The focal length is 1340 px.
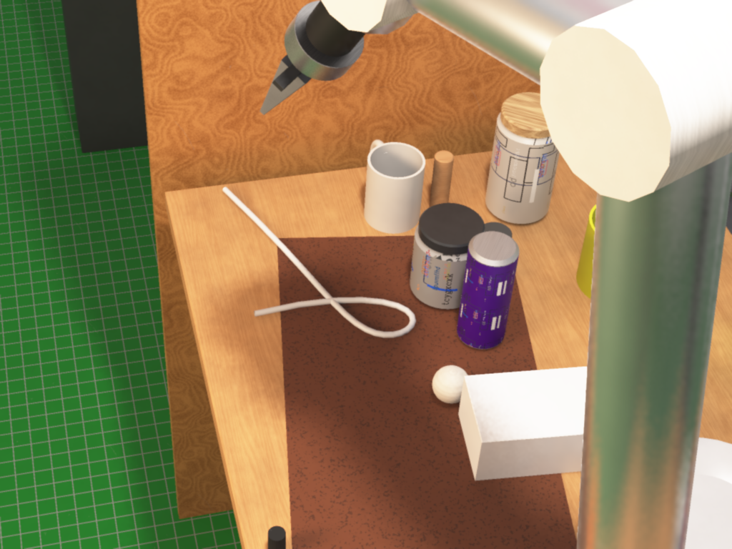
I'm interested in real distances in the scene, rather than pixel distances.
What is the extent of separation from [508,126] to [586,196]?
18.7 cm

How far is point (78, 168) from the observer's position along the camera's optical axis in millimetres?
2787

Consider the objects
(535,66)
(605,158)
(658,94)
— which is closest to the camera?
(658,94)

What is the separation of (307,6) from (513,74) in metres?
0.68

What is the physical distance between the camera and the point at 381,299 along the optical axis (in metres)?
1.51

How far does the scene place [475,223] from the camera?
4.813 ft

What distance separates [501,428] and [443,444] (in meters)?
0.08

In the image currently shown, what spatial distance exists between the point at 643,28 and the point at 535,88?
1021 millimetres

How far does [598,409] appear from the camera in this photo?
0.89 m

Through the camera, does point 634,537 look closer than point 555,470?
Yes

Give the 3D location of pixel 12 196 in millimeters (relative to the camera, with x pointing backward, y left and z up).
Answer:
(-2714, 716, 159)

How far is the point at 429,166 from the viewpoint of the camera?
1.69 metres

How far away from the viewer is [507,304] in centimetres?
142.8

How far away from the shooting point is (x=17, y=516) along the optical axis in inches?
85.07

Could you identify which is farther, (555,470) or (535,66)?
(555,470)

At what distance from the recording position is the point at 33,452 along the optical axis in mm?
2255

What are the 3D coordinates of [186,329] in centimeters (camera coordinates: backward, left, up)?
(-187.2, 25.0, -7.6)
